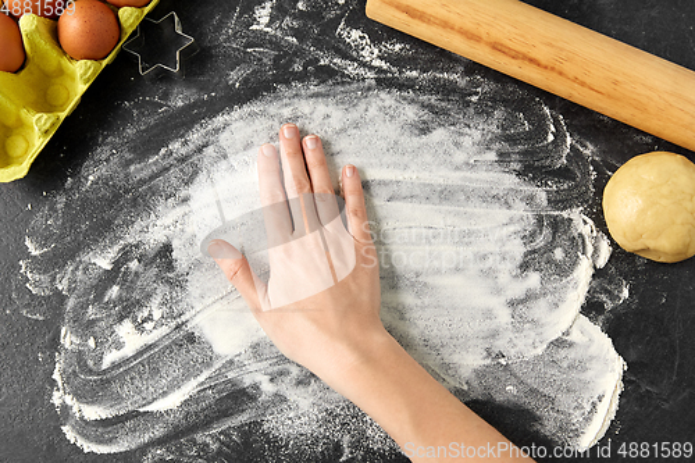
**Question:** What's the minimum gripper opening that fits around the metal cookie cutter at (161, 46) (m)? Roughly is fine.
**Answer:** ~0.05 meters.

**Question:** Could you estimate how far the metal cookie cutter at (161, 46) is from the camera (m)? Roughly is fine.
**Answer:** ~0.33 meters.

